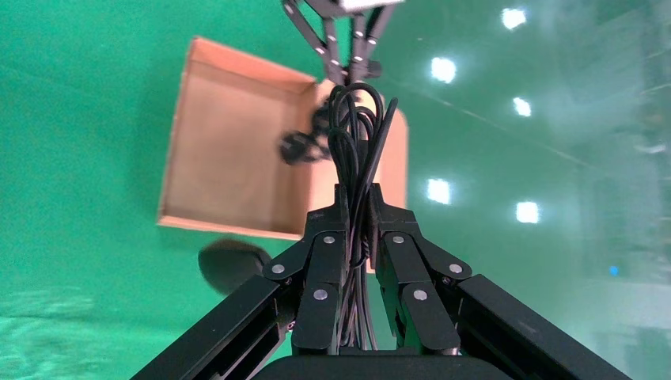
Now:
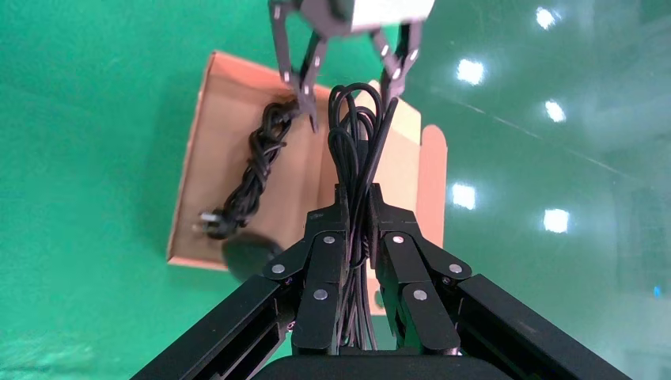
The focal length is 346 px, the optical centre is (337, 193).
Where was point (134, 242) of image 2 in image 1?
[123, 208]
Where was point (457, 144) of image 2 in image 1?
[426, 131]
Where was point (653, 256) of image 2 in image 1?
[616, 241]
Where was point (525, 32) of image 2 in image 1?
[489, 30]
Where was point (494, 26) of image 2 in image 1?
[461, 25]
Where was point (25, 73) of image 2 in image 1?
[24, 53]
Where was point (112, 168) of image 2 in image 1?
[103, 140]
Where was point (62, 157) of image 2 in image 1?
[58, 129]
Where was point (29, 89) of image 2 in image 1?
[28, 67]
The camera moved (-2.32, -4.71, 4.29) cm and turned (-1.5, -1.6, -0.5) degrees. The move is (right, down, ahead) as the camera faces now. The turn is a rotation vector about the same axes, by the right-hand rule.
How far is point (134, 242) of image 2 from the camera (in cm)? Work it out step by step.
Same point in image 1: (123, 208)
Lens distortion: small
Corrected for the turn = (123, 208) rotated by (1.5, 1.6, 0.5) degrees = (136, 197)
Parallax in y = 197 - 242 = -45 px
Pixels from centre = 197 - 193 = 4 px
Depth = (focal length · move down - pixels from centre · move ahead) / parallax = (346 · (-4.71) - 4 · 4.29) / (-45) = (-1629.66 - 17.16) / (-45) = -1646.82 / (-45) = 36.6 cm
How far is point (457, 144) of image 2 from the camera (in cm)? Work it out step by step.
Same point in image 1: (426, 131)
Lens distortion: small
Corrected for the turn = (426, 131) rotated by (1.5, 1.6, 0.5) degrees = (437, 122)
Parallax in y = 122 - 144 = -22 px
Pixels from centre = 122 - 193 = -71 px
Depth = (focal length · move down - pixels from centre · move ahead) / parallax = (346 · (-4.71) - (-71) · 4.29) / (-22) = (-1629.66 - (-304.59)) / (-22) = -1325.07 / (-22) = 60.2 cm
